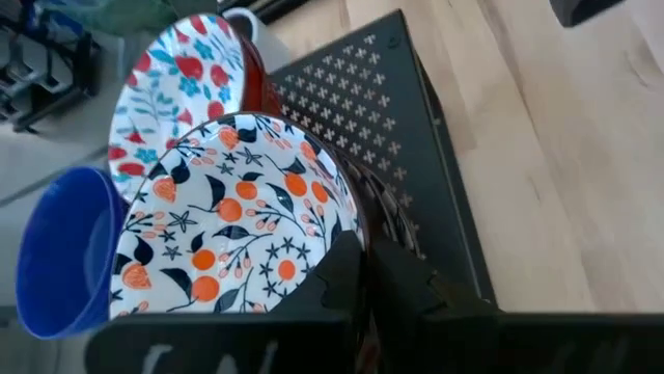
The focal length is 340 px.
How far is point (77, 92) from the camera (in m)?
1.865
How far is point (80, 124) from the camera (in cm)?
188.4
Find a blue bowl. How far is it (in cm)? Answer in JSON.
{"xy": [57, 259], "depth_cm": 26.7}
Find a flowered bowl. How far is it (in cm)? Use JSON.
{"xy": [233, 212], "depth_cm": 16.5}
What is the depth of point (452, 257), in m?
0.165
